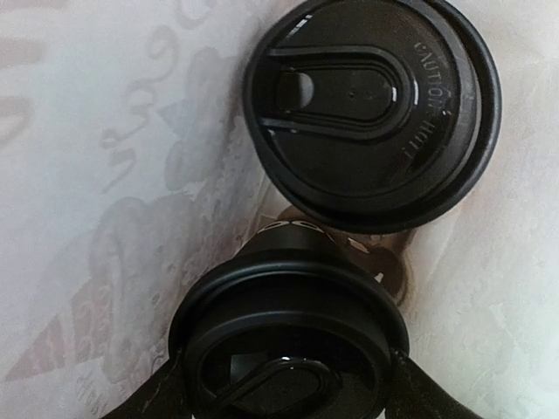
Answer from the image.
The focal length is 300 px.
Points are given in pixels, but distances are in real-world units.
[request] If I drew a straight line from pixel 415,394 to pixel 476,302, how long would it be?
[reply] Pixel 415,394 and pixel 476,302 are 146 millimeters apart.
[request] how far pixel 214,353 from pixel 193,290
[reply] The actual distance between pixel 214,353 and pixel 193,290 is close to 21 millimeters.
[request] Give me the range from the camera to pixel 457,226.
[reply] The picture puts pixel 457,226 at a depth of 183 millimeters.
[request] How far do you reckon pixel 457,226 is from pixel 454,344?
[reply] Pixel 454,344 lies at a distance from pixel 457,226 of about 89 millimeters.
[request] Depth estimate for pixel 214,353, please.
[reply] In this image, the depth of pixel 214,353 is roughly 80 millimeters.
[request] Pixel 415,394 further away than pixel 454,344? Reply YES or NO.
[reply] NO
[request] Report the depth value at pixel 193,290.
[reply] Pixel 193,290 sits 90 millimeters from the camera.
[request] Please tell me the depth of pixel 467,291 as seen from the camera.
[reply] Pixel 467,291 is at a depth of 178 millimeters.
